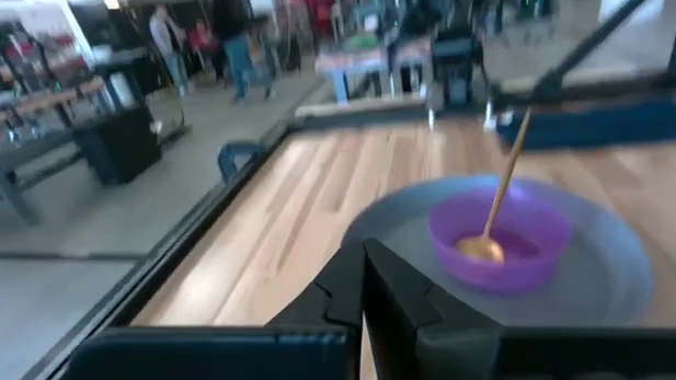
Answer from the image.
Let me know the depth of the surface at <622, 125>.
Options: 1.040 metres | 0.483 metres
0.483 metres
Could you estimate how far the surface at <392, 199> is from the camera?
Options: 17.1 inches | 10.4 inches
17.1 inches
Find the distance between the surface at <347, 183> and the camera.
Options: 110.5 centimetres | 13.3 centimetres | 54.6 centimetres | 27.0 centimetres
54.6 centimetres
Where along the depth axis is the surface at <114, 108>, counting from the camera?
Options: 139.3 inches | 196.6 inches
139.3 inches
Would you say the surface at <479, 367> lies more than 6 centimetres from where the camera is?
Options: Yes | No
No
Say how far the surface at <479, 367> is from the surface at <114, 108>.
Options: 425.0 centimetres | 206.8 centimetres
425.0 centimetres
